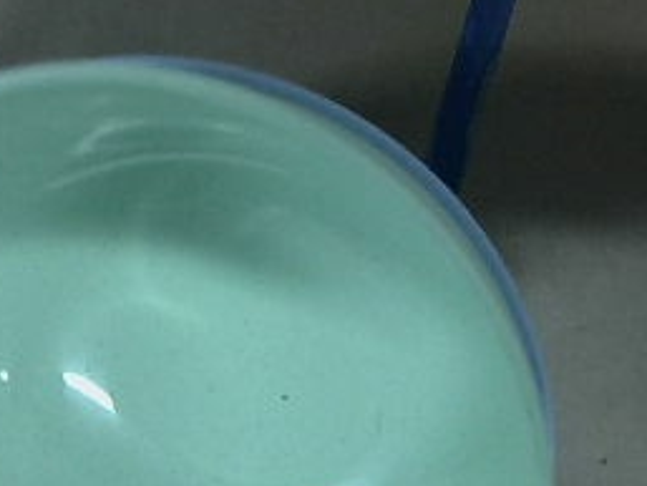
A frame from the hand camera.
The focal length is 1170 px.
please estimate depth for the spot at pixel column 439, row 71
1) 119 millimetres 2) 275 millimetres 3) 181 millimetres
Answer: 2)
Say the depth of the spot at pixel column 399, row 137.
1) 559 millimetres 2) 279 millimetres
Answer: 2)
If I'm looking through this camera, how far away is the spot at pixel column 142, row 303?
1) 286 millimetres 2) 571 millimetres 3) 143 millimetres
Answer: 1)
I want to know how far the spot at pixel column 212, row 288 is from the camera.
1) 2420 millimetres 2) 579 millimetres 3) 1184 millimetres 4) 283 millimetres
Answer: 4)
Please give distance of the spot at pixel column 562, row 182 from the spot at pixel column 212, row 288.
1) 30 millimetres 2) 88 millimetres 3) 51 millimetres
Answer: 2)
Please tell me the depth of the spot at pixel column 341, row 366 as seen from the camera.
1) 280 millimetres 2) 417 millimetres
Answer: 1)
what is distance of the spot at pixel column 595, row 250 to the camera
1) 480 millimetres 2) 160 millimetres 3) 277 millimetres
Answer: 3)
